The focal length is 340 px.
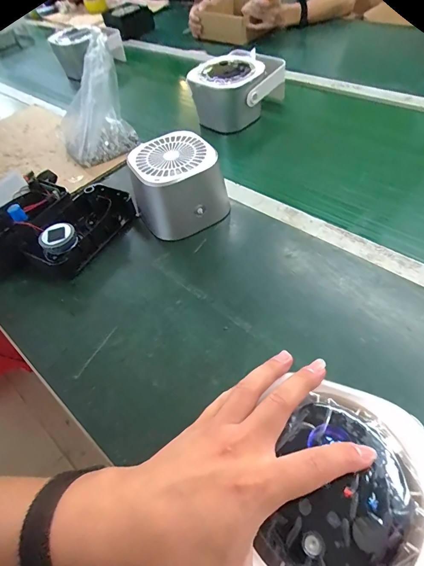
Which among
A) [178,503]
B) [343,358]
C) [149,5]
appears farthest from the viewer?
[149,5]

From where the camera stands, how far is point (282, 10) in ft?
3.29

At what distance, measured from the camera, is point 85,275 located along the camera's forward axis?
0.50 metres

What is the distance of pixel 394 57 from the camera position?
0.87 meters

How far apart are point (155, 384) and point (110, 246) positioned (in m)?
0.24

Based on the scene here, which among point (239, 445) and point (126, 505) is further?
point (239, 445)

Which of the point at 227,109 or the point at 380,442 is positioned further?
the point at 227,109

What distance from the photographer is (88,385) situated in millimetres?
398

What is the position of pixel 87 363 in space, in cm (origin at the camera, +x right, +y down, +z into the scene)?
(-15.1, 9.7, 41.1)

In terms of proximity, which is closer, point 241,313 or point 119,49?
point 241,313

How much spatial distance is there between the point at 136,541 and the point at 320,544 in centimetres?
11.2

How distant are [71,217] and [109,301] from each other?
0.17m

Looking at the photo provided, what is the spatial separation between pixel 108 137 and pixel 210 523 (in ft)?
2.28

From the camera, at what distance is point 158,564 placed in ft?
0.61

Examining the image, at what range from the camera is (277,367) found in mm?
272

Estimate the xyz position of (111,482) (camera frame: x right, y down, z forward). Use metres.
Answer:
(-0.064, 0.126, 0.213)

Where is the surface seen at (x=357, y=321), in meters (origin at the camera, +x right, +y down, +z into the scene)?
(0.177, 0.046, 0.411)

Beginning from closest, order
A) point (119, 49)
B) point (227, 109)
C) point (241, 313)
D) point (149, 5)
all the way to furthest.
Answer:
point (241, 313) → point (227, 109) → point (119, 49) → point (149, 5)

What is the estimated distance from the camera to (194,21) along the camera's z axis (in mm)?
1101

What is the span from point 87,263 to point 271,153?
0.48 meters

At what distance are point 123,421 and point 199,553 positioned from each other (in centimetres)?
21.2

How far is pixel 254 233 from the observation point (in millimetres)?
519

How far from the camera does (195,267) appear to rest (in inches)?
19.06
